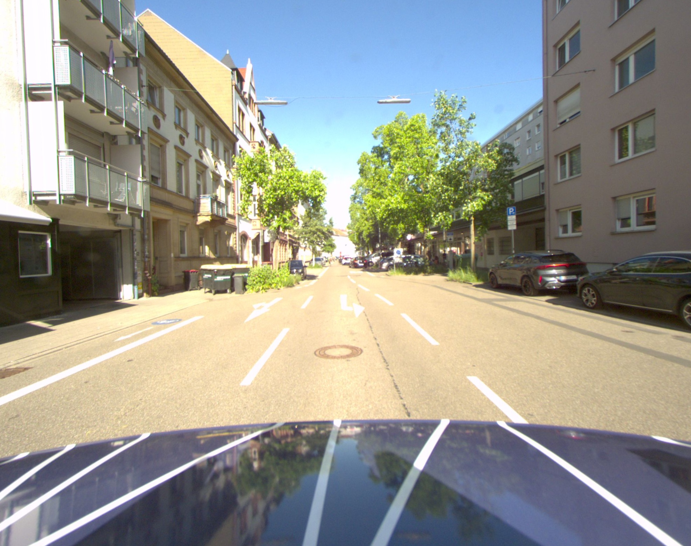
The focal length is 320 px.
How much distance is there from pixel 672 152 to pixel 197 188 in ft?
68.0

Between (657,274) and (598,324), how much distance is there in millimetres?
1528

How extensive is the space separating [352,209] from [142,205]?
55445mm

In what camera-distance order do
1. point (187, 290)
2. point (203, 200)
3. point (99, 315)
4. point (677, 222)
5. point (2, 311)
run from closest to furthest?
point (2, 311) → point (99, 315) → point (677, 222) → point (187, 290) → point (203, 200)

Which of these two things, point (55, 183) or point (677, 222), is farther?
point (677, 222)

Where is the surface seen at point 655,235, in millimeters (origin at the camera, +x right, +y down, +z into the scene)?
(10762, -1330, 11323)

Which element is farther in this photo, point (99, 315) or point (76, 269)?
point (76, 269)

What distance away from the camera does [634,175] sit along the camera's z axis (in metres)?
11.9

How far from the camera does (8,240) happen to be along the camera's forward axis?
25.2 feet

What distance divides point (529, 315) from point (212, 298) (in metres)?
11.9

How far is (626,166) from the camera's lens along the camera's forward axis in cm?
1227

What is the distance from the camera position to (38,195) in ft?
26.2

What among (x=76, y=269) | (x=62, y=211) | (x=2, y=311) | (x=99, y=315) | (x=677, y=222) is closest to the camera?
(x=2, y=311)

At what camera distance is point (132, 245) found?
40.2ft

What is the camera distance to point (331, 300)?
12220mm

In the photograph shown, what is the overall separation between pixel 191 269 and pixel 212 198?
5.47 metres

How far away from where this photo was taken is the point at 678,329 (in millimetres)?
6854

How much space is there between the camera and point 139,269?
502 inches

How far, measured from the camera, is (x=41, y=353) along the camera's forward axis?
6209mm

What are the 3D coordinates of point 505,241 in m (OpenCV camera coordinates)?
(13.19, -2.60, 26.65)

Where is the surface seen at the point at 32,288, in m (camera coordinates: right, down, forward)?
(-8.32, 0.40, 8.29)

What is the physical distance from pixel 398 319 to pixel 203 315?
611 cm

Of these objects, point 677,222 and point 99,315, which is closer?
point 99,315
